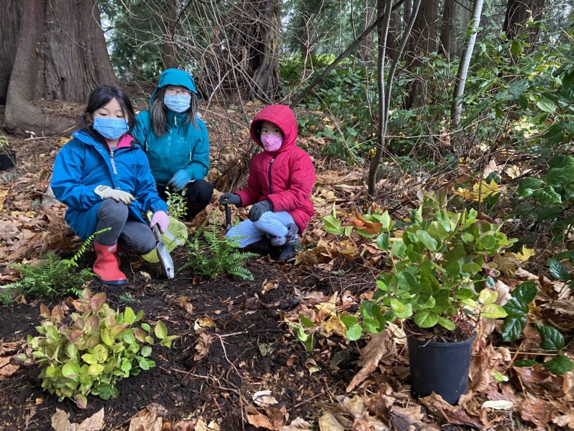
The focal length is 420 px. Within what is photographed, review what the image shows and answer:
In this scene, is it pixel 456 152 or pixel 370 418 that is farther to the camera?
pixel 456 152

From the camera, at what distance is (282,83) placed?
665 cm

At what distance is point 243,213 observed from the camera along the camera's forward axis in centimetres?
402

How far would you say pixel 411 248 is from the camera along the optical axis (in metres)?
1.65

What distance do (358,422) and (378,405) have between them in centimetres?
13

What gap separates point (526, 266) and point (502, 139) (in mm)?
1784

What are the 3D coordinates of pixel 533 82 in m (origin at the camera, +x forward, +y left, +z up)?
(2.89, -1.69, 0.91)

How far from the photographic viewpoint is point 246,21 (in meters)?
4.34

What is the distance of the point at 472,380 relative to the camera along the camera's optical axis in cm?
188

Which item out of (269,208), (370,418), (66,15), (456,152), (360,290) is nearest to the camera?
(370,418)

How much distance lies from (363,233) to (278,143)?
1536 millimetres

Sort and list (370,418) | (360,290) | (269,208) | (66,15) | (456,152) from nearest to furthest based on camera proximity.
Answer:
(370,418) < (360,290) < (269,208) < (456,152) < (66,15)

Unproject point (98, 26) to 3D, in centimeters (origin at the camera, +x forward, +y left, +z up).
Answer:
(640, 285, 287)

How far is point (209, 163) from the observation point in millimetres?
4254

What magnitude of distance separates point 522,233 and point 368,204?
122 cm

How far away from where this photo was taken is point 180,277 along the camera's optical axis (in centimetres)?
290

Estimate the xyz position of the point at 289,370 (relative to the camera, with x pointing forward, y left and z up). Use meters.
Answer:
(2.02, -0.01, -0.74)

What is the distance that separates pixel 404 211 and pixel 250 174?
1337 millimetres

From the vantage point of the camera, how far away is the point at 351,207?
155 inches

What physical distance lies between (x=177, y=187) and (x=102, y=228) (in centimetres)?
94

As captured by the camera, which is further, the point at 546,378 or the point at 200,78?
the point at 200,78

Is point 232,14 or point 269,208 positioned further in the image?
point 232,14

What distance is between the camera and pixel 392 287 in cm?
154
